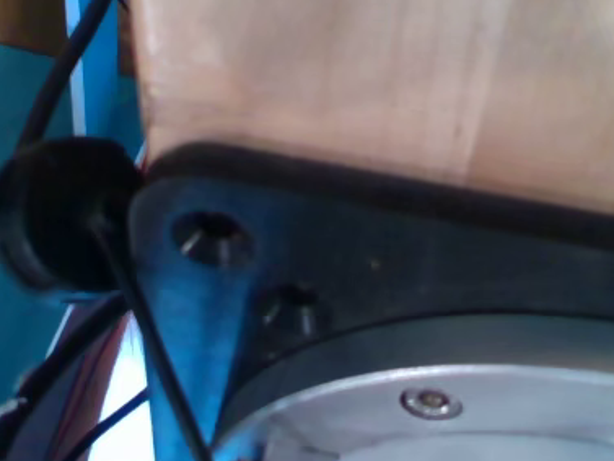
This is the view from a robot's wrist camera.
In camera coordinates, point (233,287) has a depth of 15 cm.
